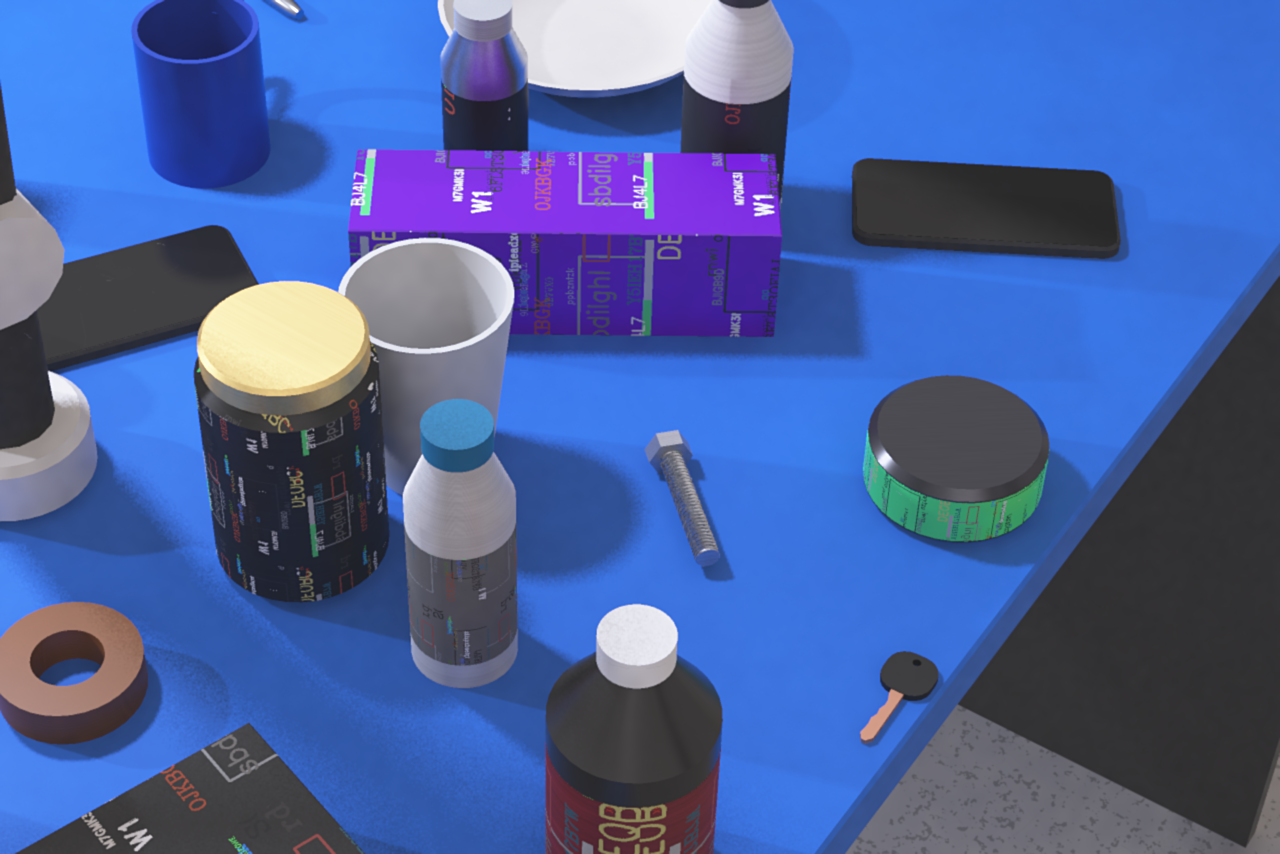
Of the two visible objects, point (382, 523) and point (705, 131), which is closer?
point (382, 523)

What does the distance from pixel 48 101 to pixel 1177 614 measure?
3.457 feet

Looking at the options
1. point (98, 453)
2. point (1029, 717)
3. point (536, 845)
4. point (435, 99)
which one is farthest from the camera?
point (1029, 717)

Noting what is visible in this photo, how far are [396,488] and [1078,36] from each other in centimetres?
53.2

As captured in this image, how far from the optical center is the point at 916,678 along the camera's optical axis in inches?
44.34

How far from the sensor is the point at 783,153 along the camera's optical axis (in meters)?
1.32

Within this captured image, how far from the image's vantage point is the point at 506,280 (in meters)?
1.16

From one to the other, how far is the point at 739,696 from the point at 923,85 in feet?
1.53

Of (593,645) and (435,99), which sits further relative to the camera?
(435,99)

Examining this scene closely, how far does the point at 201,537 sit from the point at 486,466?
196 millimetres

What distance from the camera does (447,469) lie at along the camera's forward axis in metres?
1.04

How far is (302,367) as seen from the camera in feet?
3.52

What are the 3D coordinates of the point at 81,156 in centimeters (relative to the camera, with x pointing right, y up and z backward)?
(-30.2, 14.6, -138.4)

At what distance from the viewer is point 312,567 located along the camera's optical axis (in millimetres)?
1132

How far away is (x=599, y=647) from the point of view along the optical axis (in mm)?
944

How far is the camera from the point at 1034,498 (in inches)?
46.92

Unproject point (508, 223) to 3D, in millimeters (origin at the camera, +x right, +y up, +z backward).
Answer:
(-64, 99, -1246)
